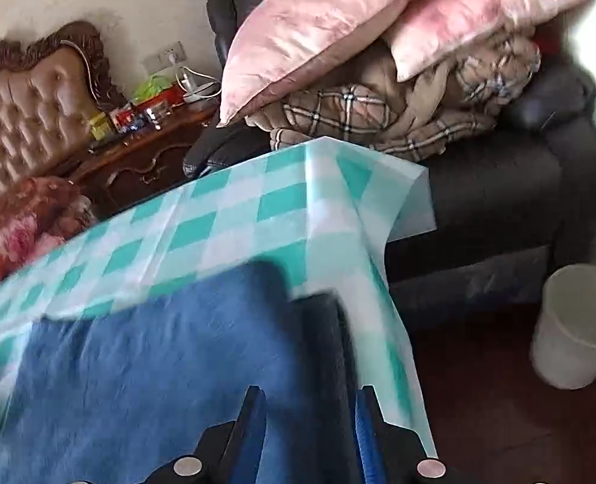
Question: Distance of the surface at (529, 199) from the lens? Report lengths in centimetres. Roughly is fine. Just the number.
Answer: 61

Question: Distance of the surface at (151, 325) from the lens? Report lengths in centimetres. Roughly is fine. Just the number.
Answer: 24

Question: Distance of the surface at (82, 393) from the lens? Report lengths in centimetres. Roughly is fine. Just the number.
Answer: 23

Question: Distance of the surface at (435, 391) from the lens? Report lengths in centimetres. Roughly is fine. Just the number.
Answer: 78

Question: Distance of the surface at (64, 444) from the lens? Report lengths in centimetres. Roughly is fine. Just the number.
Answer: 20

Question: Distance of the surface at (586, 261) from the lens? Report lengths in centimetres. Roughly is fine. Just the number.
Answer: 71

